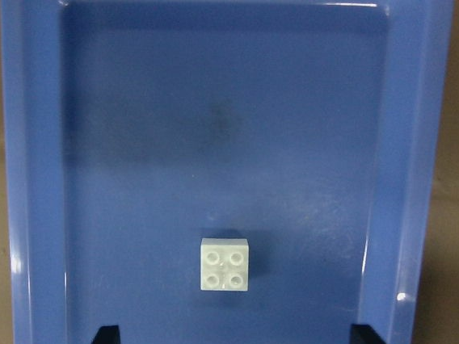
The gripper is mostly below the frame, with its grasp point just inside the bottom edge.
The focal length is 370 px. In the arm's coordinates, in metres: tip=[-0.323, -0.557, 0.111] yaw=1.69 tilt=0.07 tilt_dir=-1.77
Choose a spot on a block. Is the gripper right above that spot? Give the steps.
Block: pixel (224, 256)
Going straight down, the gripper lands at: (235, 268)
Gap right in the image ≈ -0.007 m
Gap up in the image ≈ 0.008 m
Image right, in the arm's axes = (cos(yaw), sin(yaw)) = (cos(1.69), sin(1.69)) = (-0.119, 0.993)
Image up, in the arm's axes = (-sin(yaw), cos(yaw)) = (-0.993, -0.119)
Move = gap right × image right + gap up × image up = -0.007 × (-0.119, 0.993) + 0.008 × (-0.993, -0.119) = (-0.007, -0.008) m
Target = tip + move = (-0.323, -0.557) + (-0.007, -0.008) = (-0.330, -0.565) m
Length of the move = √((-0.007)² + (-0.008)²) = 0.011 m
Lined up (within 0.02 m)? 0.011 < 0.02, so yes
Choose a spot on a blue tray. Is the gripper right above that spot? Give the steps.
Blue tray: pixel (170, 124)
Going straight down, the gripper lands at: (235, 268)
Gap right in the image ≈ -0.044 m
Gap up in the image ≈ 0.098 m
Image right, in the arm's axes = (cos(yaw), sin(yaw)) = (cos(1.69), sin(1.69)) = (-0.119, 0.993)
Image up, in the arm's axes = (-sin(yaw), cos(yaw)) = (-0.993, -0.119)
Move = gap right × image right + gap up × image up = -0.044 × (-0.119, 0.993) + 0.098 × (-0.993, -0.119) = (-0.092, -0.055) m
Target = tip + move = (-0.323, -0.557) + (-0.092, -0.055) = (-0.415, -0.612) m
Length of the move = √((-0.092)² + (-0.055)²) = 0.107 m
Lined up (within 0.02 m)? 0.107 ≥ 0.02, so no
